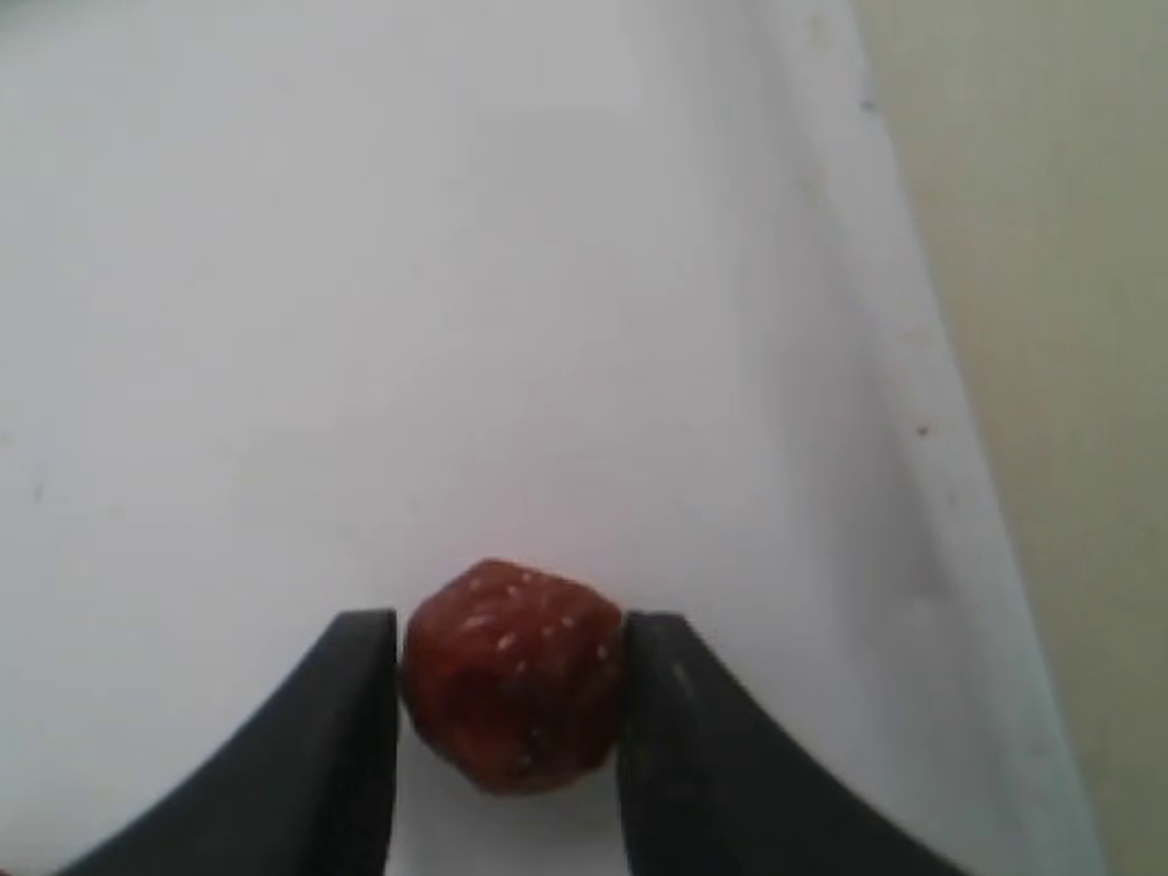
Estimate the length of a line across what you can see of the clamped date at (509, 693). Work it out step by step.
Physical size ≈ 2.4 cm
Opposite edges: (499, 795), (522, 565)
Size in the image = √((522 - 499)² + (795 - 565)²) = 231 px
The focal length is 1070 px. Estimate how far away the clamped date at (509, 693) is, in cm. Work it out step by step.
Depth = focal length · physical size / size in the image = 1070 · 2.4 / 231 = 11.1 cm
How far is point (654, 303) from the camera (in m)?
0.12
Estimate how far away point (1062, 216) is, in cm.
11.3
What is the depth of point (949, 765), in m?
0.13
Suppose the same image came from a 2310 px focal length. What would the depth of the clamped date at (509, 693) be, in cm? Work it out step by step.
Depth = focal length · physical size / size in the image = 2310 · 2.4 / 231 = 24.0 cm
